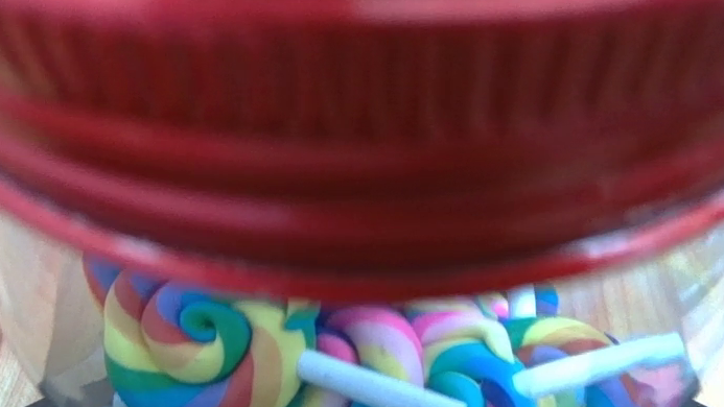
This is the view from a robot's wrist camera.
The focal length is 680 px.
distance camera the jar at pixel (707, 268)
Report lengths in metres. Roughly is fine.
~0.16 m.
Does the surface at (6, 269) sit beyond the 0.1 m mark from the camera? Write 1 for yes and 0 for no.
1
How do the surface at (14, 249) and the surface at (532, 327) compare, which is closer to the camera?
The surface at (532, 327).
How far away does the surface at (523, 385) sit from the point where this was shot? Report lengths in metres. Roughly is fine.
~0.07 m.
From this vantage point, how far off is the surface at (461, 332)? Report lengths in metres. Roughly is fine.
~0.07 m.
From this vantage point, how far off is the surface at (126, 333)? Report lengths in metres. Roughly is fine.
~0.07 m.
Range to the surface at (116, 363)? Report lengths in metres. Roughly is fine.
~0.07 m.
